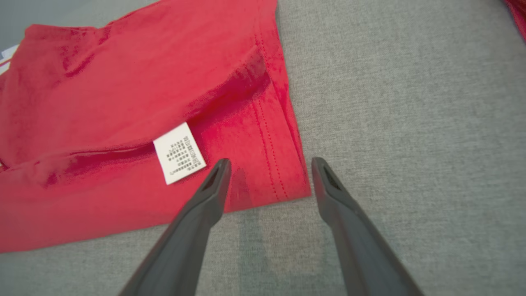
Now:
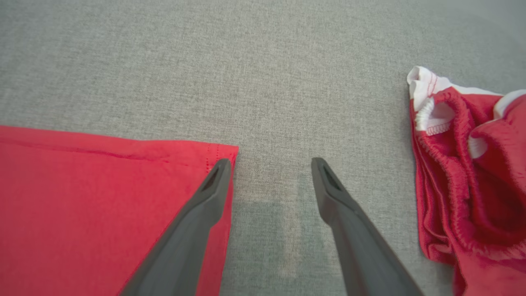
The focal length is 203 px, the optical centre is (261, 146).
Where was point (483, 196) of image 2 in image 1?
out of view
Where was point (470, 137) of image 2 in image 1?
out of view
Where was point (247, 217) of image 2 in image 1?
[334, 96]
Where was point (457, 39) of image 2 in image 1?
out of view
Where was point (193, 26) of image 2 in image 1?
out of view
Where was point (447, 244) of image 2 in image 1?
out of view
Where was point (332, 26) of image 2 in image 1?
out of view
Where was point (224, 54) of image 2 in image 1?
out of view
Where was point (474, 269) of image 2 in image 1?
out of view
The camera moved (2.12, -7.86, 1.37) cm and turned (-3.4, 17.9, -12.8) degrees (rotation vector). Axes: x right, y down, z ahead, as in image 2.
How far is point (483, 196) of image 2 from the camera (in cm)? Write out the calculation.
Same point in image 1: out of view, so can't triangulate
Estimated depth ≈ 13.0 cm
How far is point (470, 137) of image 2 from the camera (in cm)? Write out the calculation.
Same point in image 1: out of view, so can't triangulate
Estimated depth ≈ 13.5 cm
